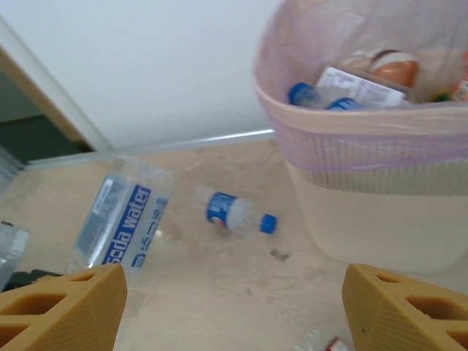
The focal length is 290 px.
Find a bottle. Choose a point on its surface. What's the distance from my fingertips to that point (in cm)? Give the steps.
Where the fingertips would meet: at (234, 277), depth ≈ 9.4 cm
Bottle: at (236, 213), depth ≈ 47.0 cm
Forward = object depth − fingertip depth = 47.0 − 9.4 = 37.6 cm
Right of the fingertips ≈ 0.6 cm
Down from the fingertips ≈ 3.1 cm
Total distance = √(forward² + right² + down²) = √(37.6² + 0.6² + 3.1²) = 37.7 cm
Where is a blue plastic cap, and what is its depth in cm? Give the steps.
Location: (300, 87)
Edge pixels: (289, 101), (305, 82)
Apparent size = √((305 − 289)² + (101 − 82)²) = 25 px
Actual size ≈ 2.9 cm
Distance = focal length × actual size ÷ apparent size = 290 × 2.9 ÷ 25 = 33.6 cm
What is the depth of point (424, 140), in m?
0.183
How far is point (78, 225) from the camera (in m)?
0.636
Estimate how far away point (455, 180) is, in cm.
21.6
